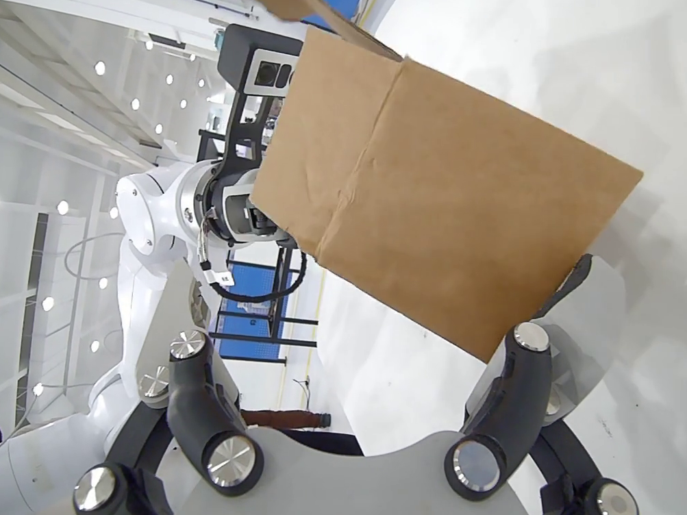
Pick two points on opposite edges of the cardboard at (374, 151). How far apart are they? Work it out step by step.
Physical size ≈ 8.1 cm
Opposite edges: (312, 255), (425, 67)
Apparent size = √((425 - 312)² + (255 - 67)²) = 219 px
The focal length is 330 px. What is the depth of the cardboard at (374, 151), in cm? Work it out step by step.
Depth = focal length × physical size / apparent size = 330 × 8.1 / 219 = 12.2 cm
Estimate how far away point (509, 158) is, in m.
0.105
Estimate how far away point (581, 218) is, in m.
0.102
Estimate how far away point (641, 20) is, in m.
0.129
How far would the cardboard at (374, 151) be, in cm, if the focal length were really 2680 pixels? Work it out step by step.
Depth = focal length × physical size / apparent size = 2680 × 8.1 / 219 = 99.1 cm
